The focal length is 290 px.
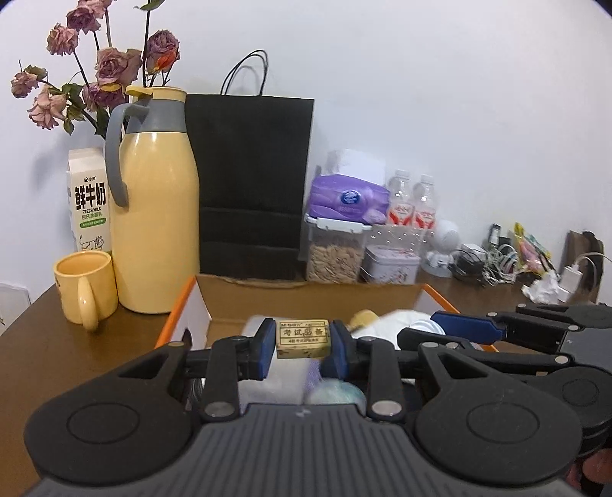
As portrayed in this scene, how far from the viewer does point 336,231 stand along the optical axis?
0.492 meters

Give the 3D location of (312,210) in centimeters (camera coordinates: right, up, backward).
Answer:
(1.5, 7.8, -48.5)

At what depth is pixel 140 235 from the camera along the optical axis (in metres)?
0.326

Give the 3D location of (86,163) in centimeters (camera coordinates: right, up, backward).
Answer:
(-36.5, 15.5, -35.9)

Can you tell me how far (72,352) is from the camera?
9.83 inches

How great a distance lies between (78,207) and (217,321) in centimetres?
30.6

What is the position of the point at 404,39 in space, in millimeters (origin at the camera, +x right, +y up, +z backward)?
(232, 497, -488)

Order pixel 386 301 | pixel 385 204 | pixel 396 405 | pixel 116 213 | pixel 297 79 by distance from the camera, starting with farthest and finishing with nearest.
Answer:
pixel 297 79 > pixel 385 204 > pixel 386 301 > pixel 116 213 > pixel 396 405

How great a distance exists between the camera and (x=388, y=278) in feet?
1.762

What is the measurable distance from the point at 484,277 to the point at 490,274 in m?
0.031

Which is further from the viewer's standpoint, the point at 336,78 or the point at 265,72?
the point at 336,78

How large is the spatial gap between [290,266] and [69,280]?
1.210 feet

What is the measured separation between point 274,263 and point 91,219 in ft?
1.122

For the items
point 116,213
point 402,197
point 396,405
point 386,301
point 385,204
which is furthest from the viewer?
point 402,197

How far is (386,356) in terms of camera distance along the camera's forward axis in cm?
8.8

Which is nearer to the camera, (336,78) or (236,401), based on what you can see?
(236,401)

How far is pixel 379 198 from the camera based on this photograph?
1.522ft

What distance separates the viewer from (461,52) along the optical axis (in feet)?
1.658

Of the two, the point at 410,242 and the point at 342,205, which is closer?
the point at 342,205

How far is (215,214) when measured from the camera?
47.8 cm

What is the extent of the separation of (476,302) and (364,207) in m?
0.316

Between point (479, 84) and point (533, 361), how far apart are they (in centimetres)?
75.2

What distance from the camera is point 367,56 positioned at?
500 mm
